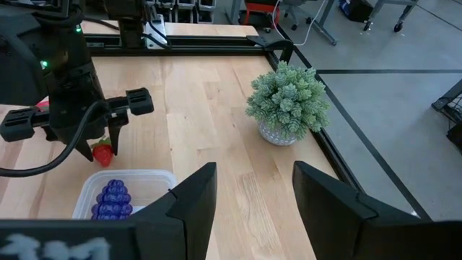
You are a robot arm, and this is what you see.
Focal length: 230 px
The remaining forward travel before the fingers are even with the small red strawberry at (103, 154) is 23.7 cm.
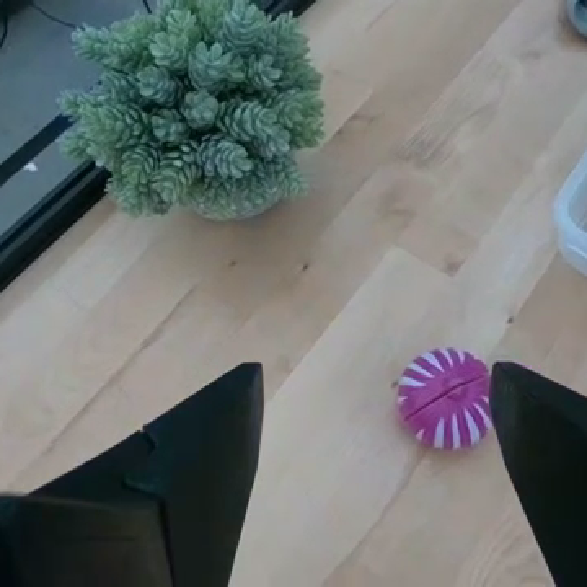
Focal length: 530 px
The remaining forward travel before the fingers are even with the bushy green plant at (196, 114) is 18.5 cm.
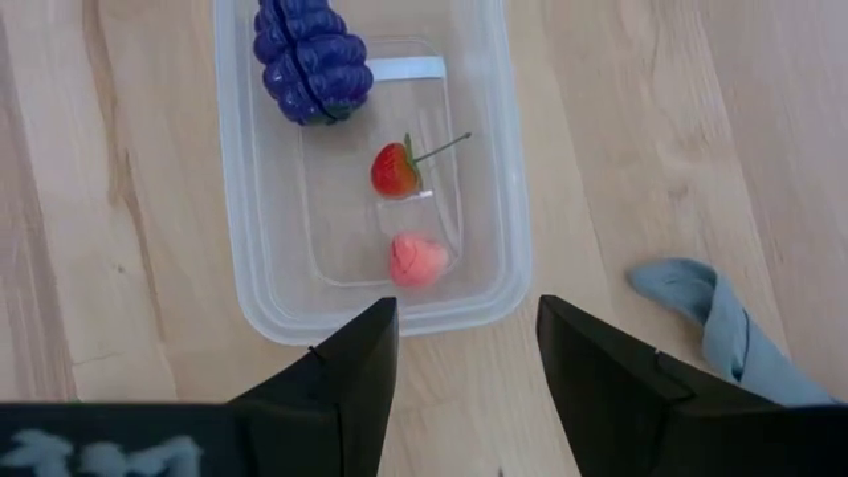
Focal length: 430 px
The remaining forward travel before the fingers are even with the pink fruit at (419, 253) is 9.4 cm.
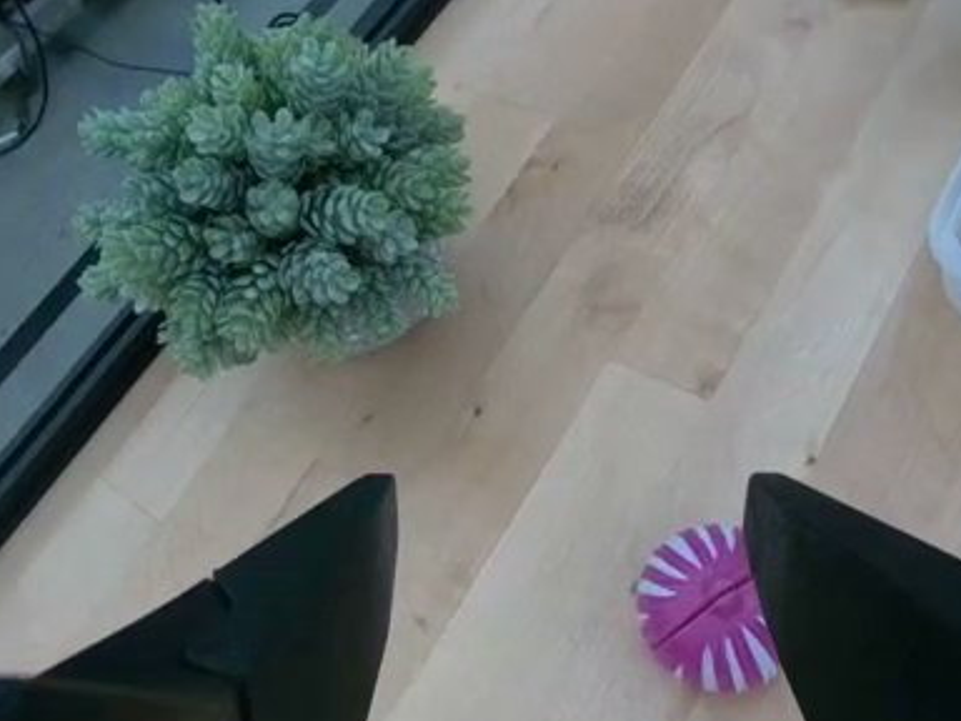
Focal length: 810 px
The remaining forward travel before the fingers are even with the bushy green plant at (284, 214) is 17.5 cm.
